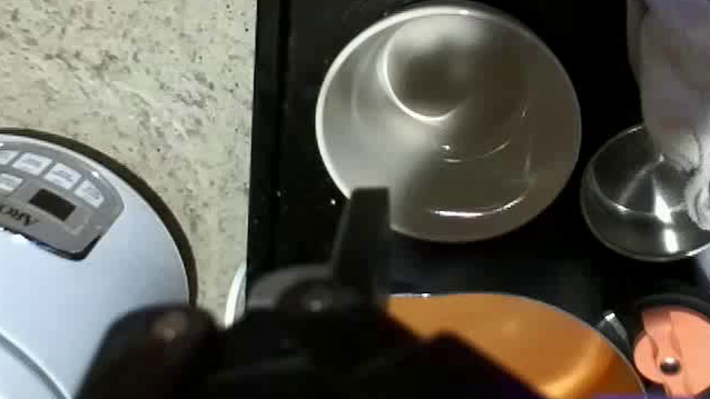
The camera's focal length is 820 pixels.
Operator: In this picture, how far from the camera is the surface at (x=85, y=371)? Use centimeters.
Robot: approx. 56 cm
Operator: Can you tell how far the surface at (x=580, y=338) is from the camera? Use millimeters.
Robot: approx. 475 mm
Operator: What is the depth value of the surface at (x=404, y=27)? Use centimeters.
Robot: approx. 51 cm
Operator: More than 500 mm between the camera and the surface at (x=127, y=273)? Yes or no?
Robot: yes
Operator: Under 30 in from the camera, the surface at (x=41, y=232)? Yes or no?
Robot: yes
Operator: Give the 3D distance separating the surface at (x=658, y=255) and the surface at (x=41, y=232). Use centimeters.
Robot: approx. 41 cm
